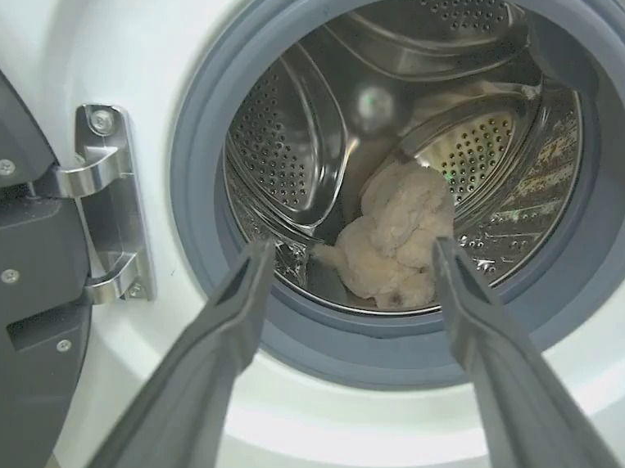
<question>Find the distance between the spot at pixel x=468, y=14 and the spot at pixel x=473, y=129.
A) 0.172 m B) 0.044 m C) 0.088 m</question>
<answer>A) 0.172 m</answer>
<question>What's the depth to the spot at pixel x=380, y=55?
A) 0.571 m B) 3.899 m C) 1.083 m D) 2.055 m</question>
<answer>A) 0.571 m</answer>
<question>farther from camera: the spot at pixel x=360, y=398 or the spot at pixel x=468, y=14?
A) the spot at pixel x=468, y=14 B) the spot at pixel x=360, y=398</question>
<answer>A) the spot at pixel x=468, y=14</answer>
